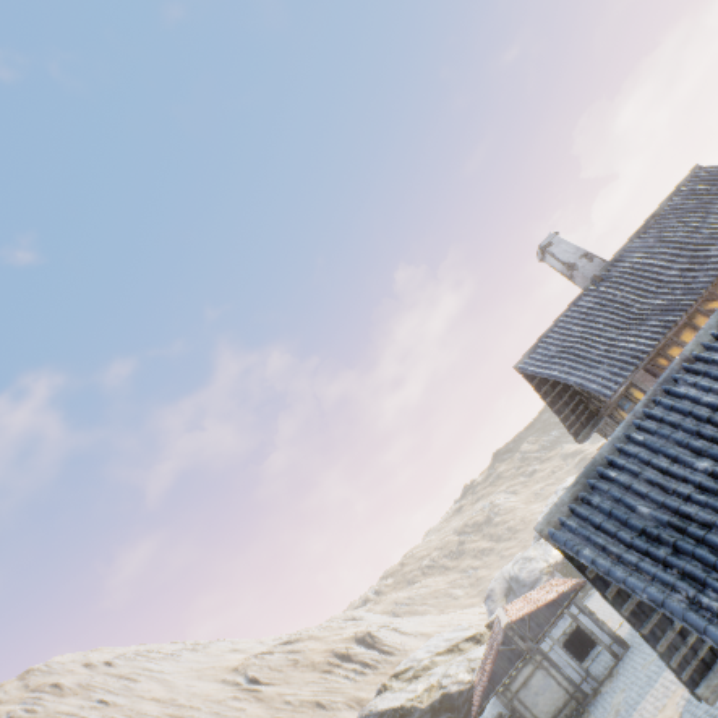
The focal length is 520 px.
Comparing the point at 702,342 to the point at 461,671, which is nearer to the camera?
the point at 702,342

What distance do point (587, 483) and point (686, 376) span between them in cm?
179

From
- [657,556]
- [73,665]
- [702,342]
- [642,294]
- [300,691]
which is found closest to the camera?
[657,556]

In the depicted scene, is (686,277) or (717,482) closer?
(717,482)

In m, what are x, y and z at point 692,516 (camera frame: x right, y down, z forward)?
(3.30, 1.55, 4.90)

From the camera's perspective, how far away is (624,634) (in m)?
24.6

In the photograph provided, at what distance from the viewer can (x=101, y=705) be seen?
218 ft

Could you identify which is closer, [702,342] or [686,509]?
[686,509]

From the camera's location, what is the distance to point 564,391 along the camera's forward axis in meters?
17.6

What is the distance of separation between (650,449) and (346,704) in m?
61.4

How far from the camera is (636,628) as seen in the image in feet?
20.8

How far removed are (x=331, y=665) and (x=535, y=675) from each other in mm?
48312

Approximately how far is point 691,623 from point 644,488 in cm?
144

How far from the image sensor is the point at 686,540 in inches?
190

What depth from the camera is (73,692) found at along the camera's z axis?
233 feet

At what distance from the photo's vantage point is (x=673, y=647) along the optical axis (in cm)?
655

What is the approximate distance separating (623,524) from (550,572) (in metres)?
41.4

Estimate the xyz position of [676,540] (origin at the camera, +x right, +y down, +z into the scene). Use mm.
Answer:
(3096, 1764, 4839)

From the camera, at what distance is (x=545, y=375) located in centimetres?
1589

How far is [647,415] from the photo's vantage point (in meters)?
6.02

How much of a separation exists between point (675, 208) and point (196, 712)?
233 feet

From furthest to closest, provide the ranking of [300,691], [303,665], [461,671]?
[303,665], [300,691], [461,671]

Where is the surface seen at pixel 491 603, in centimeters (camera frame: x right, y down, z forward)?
(1215, 2213, 4578)
